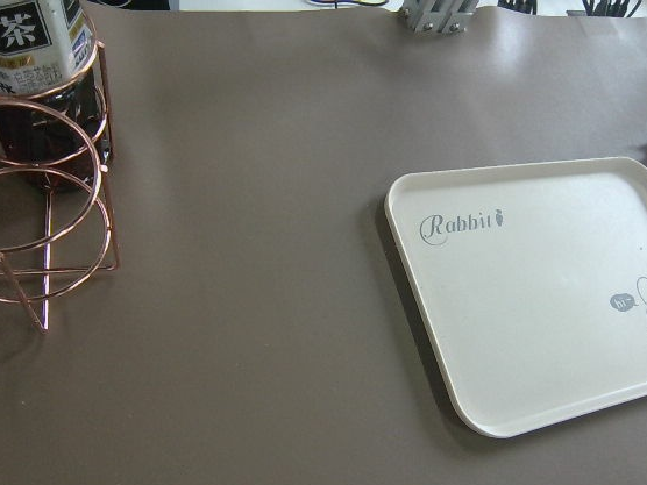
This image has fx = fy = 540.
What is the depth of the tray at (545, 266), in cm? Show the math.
Physical size: about 22.5 cm
Edge pixels: (517, 165), (593, 411)
Size in the image = sqrt((593 - 517)^2 + (411 - 165)^2) = 257 px
Distance = focal length * physical size / size in the image = 540 * 22.5 / 257 = 47.3 cm
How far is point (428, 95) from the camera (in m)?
0.518
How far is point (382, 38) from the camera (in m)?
0.533
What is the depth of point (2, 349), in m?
0.330
